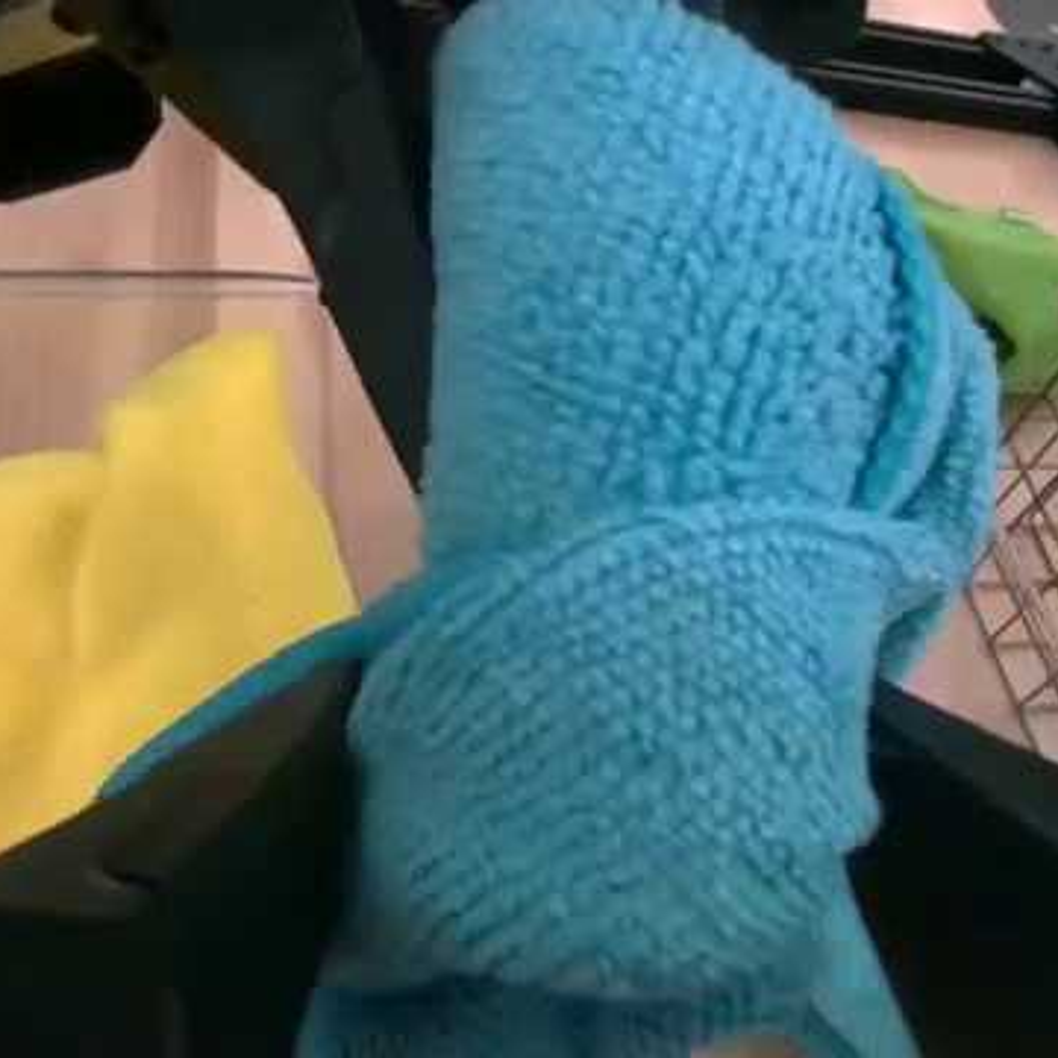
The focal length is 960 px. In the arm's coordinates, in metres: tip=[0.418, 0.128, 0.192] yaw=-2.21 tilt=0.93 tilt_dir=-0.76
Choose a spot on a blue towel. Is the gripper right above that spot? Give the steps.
Blue towel: at (715, 401)
Spot straight below the gripper: (601, 694)
Error right in the image: about -0.004 m
Error up in the image: about 0.003 m
Image right, in the arm's axes = (cos(yaw), sin(yaw)) = (cos(-2.21), sin(-2.21)) = (-0.597, -0.803)
Image up, in the arm's axes = (-sin(yaw), cos(yaw)) = (0.803, -0.597)
Move = error right * image right + error up * image up = -0.004 * (-0.597, -0.803) + 0.003 * (0.803, -0.597) = (0.005, 0.001) m
New position = tip + move = (0.418, 0.128) + (0.005, 0.001) = (0.423, 0.129) m
Distance to move = sqrt(0.005^2 + 0.001^2) = 0.005 m
Lined up (within 0.02 m)? 0.005 < 0.02, so yes
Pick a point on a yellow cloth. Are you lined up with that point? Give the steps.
Yellow cloth: at (101, 574)
Spot straight below the gripper: (601, 694)
Error right in the image: about -0.090 m
Error up in the image: about 0.068 m
Image right, in the arm's axes = (cos(yaw), sin(yaw)) = (cos(-2.21), sin(-2.21)) = (-0.597, -0.803)
Image up, in the arm's axes = (-sin(yaw), cos(yaw)) = (0.803, -0.597)
Move = error right * image right + error up * image up = -0.090 * (-0.597, -0.803) + 0.068 * (0.803, -0.597) = (0.108, 0.032) m
New position = tip + move = (0.418, 0.128) + (0.108, 0.032) = (0.526, 0.160) m
Distance to move = sqrt(0.108^2 + 0.032^2) = 0.113 m
Lined up (within 0.02 m)? 0.113 >= 0.02, so no
